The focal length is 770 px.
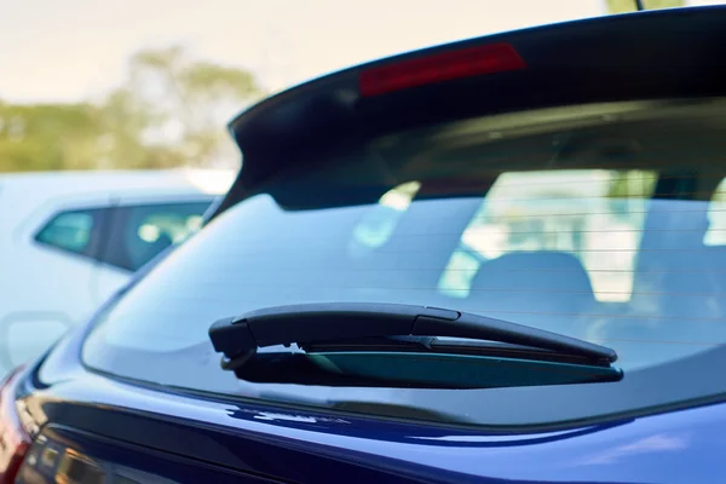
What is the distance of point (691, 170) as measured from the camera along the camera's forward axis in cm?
126

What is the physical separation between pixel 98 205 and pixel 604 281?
13.2ft

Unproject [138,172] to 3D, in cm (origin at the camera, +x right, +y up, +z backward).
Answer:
(-144, 45, -493)

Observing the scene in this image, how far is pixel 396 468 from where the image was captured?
97 centimetres

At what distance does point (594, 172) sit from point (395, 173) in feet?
1.41

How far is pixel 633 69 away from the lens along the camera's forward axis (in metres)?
1.34

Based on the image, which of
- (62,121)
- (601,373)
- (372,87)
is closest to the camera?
(601,373)

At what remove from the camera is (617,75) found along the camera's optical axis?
54.0 inches

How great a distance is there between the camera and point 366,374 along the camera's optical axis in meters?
1.21

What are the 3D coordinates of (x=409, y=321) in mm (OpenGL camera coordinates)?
(70, -119, -1154)

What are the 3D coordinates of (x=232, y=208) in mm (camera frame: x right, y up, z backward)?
(-319, 82, -1883)

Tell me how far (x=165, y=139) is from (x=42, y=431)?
4363 cm

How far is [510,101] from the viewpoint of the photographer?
149 centimetres

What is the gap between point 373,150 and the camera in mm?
1682

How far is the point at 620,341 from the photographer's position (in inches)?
42.8

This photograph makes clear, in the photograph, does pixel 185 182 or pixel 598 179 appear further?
pixel 185 182

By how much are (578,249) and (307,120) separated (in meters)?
0.70

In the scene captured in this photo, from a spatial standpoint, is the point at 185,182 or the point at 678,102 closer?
the point at 678,102

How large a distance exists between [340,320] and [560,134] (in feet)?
1.85

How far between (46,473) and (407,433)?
2.19 feet

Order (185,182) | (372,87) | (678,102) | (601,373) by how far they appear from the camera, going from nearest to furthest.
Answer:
1. (601,373)
2. (678,102)
3. (372,87)
4. (185,182)

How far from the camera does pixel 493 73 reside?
145 cm

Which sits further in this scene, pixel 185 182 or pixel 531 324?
pixel 185 182
